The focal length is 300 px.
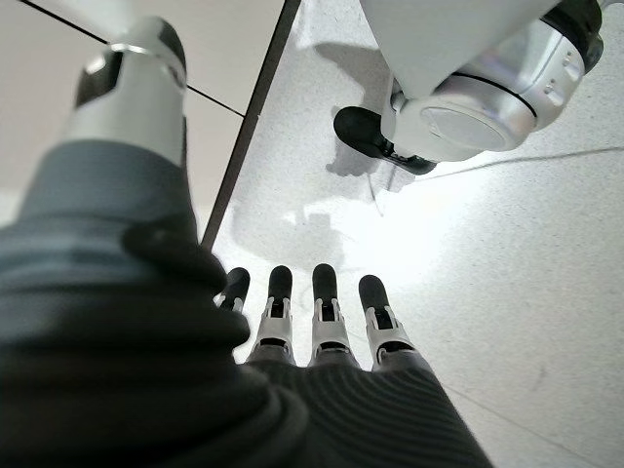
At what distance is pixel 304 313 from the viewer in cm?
57.5

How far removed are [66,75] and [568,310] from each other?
2.324 feet

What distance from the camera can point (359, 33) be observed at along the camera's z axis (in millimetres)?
532

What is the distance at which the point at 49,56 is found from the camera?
24.0 centimetres

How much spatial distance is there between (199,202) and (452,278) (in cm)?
44.7

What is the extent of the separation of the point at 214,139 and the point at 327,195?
0.708 feet

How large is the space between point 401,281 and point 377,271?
0.042 metres

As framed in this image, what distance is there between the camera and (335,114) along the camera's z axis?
54.4 centimetres

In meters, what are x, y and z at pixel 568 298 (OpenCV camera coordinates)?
(0.430, 0.127, 0.488)

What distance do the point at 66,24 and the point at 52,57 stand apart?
27mm

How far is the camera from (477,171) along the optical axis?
1.652ft

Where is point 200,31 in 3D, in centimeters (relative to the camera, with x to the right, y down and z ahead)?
(-10.7, -21.8, 36.5)

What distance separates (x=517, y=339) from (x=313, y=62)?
22.63 inches

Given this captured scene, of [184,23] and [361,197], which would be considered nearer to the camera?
[184,23]

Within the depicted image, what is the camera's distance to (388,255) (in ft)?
1.765

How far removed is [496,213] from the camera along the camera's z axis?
50.1 cm

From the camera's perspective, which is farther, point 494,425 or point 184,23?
point 494,425

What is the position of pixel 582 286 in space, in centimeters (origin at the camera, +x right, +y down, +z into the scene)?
(44.6, 10.6, 48.2)

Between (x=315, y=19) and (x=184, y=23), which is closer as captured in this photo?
(x=184, y=23)

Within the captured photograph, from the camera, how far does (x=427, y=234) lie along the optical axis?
1.717ft

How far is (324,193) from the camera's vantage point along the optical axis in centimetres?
55.5
